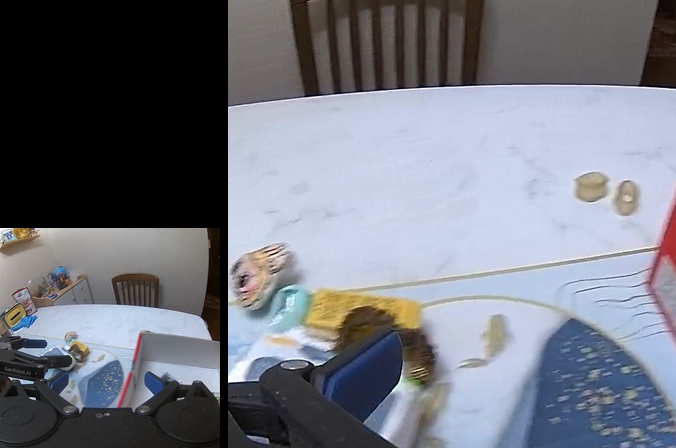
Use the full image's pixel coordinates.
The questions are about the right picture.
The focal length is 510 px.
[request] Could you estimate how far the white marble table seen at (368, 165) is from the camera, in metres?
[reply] 0.504 metres
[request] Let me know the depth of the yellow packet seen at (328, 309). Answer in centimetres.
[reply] 33.7 centimetres
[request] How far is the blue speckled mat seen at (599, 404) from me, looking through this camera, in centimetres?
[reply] 31.1 centimetres
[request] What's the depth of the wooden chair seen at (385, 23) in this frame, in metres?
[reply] 1.159 metres
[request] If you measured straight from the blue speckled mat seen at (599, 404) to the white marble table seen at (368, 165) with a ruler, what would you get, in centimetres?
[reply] 31.6 centimetres
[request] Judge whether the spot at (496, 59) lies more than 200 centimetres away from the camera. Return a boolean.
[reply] false
